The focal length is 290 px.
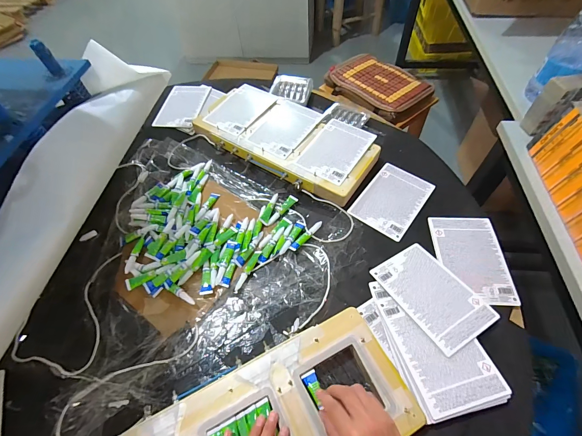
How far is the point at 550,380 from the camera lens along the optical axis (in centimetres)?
100.3

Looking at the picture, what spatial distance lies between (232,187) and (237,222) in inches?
4.17

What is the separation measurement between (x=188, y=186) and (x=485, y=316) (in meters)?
0.59

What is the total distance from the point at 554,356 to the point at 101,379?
52.67 inches

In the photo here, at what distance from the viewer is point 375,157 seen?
631 millimetres

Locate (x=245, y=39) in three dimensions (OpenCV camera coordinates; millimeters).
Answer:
(-334, -1318, 2170)

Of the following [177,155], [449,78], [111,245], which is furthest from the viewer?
[449,78]

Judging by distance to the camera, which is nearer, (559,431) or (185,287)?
(185,287)

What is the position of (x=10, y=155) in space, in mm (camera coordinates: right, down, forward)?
(-397, -88, 416)

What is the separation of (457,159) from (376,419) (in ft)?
5.58

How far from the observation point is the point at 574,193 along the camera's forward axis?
0.53 meters

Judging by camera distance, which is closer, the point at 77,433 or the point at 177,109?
the point at 77,433

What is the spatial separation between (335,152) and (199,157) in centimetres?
31.9

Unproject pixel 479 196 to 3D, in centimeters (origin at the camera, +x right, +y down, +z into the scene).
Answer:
(51.6, -5.9, 80.4)

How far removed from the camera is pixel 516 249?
121.9 centimetres

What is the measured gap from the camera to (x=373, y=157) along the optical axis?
0.62m

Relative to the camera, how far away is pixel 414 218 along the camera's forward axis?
0.57 metres

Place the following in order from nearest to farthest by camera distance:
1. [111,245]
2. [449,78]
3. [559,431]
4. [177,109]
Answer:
[111,245]
[177,109]
[559,431]
[449,78]

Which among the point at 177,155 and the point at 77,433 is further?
the point at 177,155

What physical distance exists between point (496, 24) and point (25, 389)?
1494 mm

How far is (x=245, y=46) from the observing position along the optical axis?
2.20 metres

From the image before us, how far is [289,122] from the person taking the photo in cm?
68.8

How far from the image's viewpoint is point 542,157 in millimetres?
615
